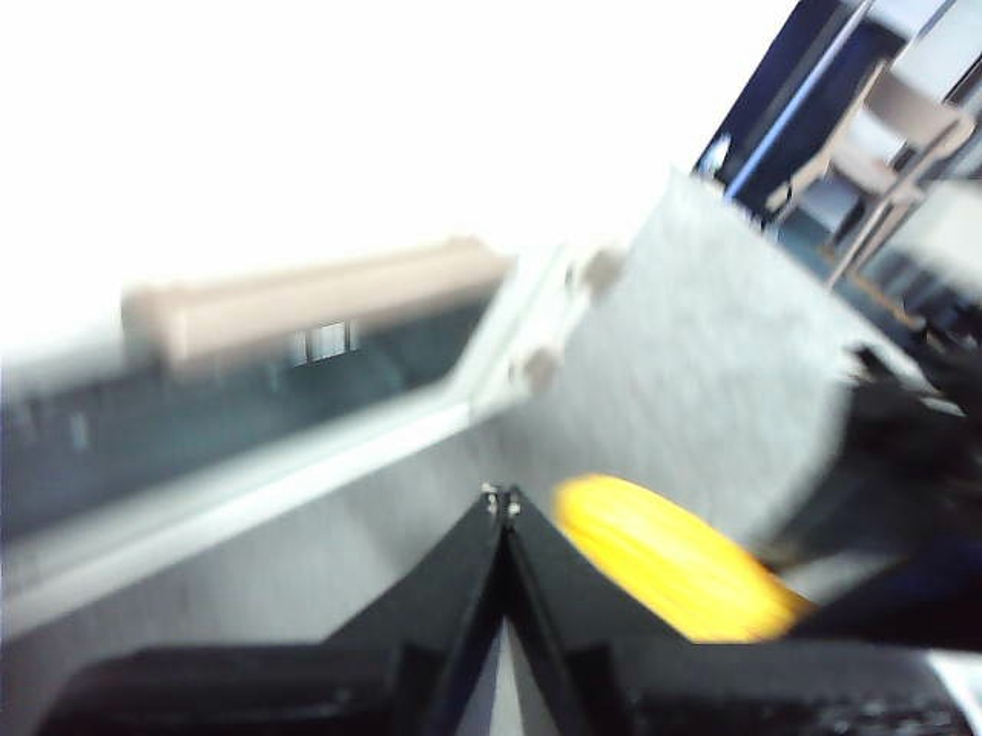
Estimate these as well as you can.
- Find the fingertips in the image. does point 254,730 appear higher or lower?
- Point 254,730 is lower in the image.
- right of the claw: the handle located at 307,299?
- no
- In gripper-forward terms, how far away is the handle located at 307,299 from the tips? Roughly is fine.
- Something like 0.09 metres.
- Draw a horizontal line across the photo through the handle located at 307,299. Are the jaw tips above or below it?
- In the photo, the jaw tips are below the handle located at 307,299.
